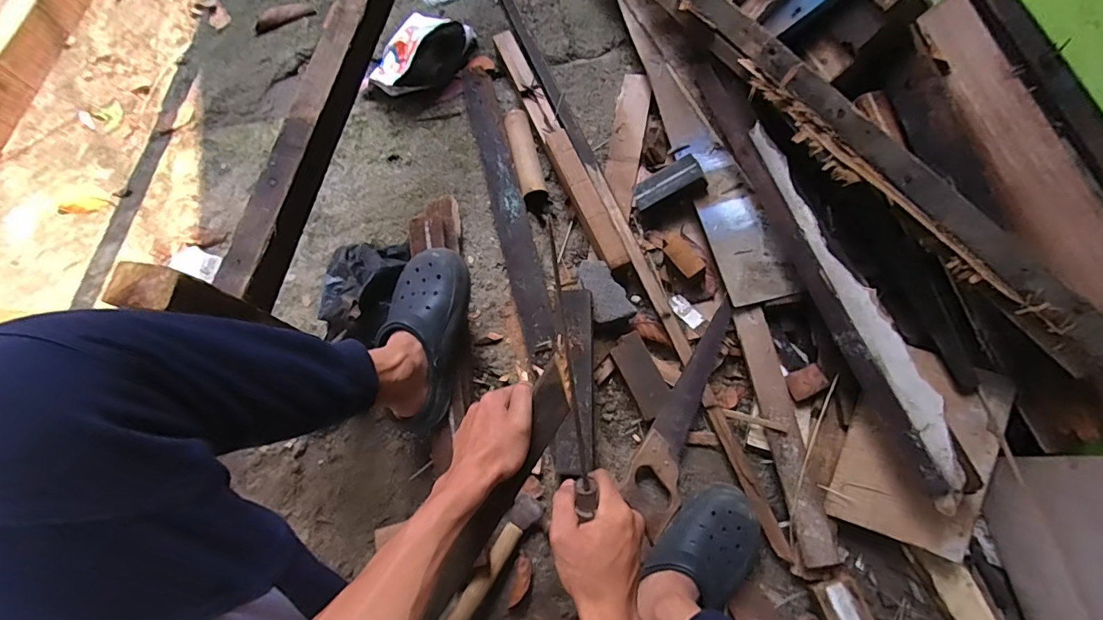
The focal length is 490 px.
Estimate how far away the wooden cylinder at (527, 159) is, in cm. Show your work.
Opposite edges: (512, 108), (543, 225)
True size: about 22.8 cm
Size in the image = sqrt((543 - 512)^2 + (225 - 108)^2) = 121 px
Depth = focal length * true size / size in the image = 490 * 22.8 / 121 = 92.3 cm
